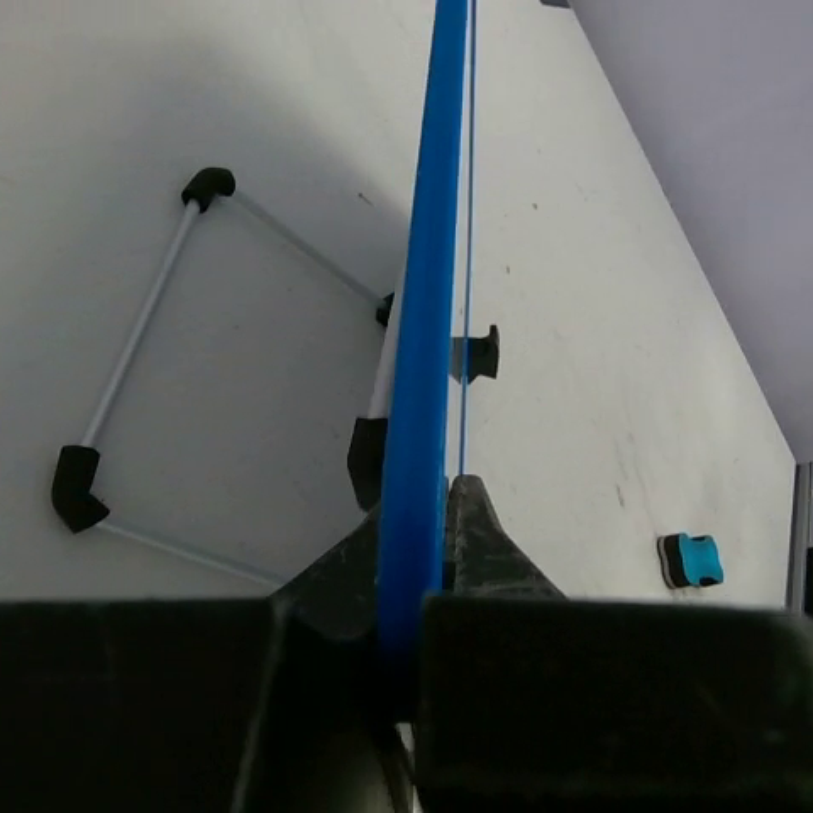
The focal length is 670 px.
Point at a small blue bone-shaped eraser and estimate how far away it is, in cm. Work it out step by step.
Pixel: (688, 558)
Edges: (690, 536), (690, 585)
Size in the image = 585 - 536 = 49 px
Real size ≈ 3.8 cm
Distance = focal length · real size / size in the image = 670 · 3.8 / 49 = 52.0 cm
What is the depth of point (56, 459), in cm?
19.9
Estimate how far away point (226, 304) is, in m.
0.264
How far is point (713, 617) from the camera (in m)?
0.035
